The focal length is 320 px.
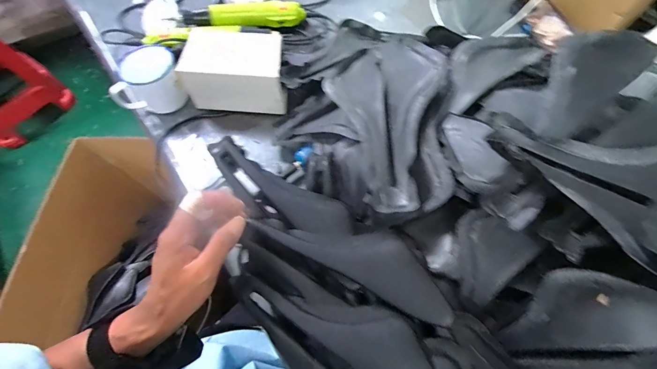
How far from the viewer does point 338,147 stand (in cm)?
45.4

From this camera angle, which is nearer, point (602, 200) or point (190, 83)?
point (602, 200)

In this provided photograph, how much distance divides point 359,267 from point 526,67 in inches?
12.16

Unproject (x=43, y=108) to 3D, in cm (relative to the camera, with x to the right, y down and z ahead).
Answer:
(-142.3, -38.1, 158.0)

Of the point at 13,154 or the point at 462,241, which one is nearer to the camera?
the point at 462,241

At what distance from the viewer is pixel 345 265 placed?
0.336m

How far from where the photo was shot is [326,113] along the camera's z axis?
1.558ft

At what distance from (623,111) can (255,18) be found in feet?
1.954

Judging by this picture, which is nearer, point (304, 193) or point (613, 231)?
point (613, 231)

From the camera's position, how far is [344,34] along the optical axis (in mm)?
549

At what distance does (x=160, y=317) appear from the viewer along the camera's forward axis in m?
0.267

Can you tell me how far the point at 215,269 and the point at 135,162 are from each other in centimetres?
85.7

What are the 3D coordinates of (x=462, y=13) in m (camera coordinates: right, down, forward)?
(0.278, -0.353, 0.654)

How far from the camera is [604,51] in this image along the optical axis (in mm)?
319

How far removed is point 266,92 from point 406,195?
0.295 meters

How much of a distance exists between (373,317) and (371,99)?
0.849 feet

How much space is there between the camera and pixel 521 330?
314 mm

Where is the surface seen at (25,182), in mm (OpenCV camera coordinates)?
(-1445, -10, 1505)

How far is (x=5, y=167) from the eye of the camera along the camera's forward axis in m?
1.489

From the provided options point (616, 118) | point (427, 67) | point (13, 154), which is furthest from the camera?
point (13, 154)

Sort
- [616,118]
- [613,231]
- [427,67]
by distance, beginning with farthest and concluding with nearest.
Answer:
[427,67] → [616,118] → [613,231]

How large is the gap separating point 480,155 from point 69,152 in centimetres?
102.3

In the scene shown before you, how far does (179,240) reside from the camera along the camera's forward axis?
10.79 inches
